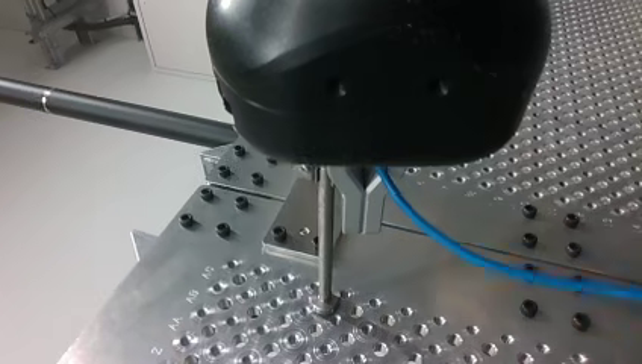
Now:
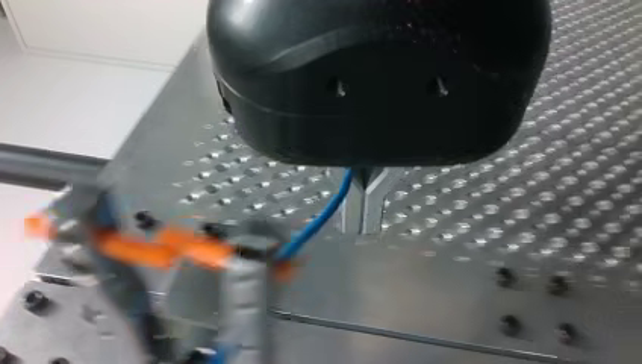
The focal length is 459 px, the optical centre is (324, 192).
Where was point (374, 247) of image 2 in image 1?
[432, 186]
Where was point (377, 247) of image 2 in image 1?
[434, 186]
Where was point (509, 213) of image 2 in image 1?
[542, 173]
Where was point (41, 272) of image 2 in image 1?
[209, 181]
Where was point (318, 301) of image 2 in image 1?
[388, 213]
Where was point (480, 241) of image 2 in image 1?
[515, 189]
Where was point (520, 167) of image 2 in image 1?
[558, 143]
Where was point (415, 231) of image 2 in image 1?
[464, 178]
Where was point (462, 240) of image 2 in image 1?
[501, 187]
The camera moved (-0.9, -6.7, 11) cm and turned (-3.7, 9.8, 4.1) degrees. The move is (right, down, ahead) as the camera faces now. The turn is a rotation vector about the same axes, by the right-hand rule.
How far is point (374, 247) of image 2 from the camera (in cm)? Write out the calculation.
In image 1: (432, 186)
Lens distortion: small
With the camera's turn undone = (432, 186) rotated by (3.7, -9.8, -4.1) degrees = (350, 152)
Disparity in y = 152 − 247 = -95 px
Pixels from centre = 152 − 192 = -40 px
Depth = (focal length × move down − pixels from centre × move ahead) ÷ disparity = (459 × (-6.7) − (-40) × 11) ÷ (-95) = (-3075.3 − (-440)) ÷ (-95) = -2635.3 ÷ (-95) = 27.7 cm
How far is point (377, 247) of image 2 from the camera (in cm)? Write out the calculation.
In image 1: (434, 186)
Lens distortion: small
With the camera's turn undone = (434, 186) rotated by (3.7, -9.8, -4.1) degrees = (352, 152)
Disparity in y = 152 − 247 = -95 px
Pixels from centre = 152 − 192 = -40 px
Depth = (focal length × move down − pixels from centre × move ahead) ÷ disparity = (459 × (-6.7) − (-40) × 11) ÷ (-95) = (-3075.3 − (-440)) ÷ (-95) = -2635.3 ÷ (-95) = 27.7 cm
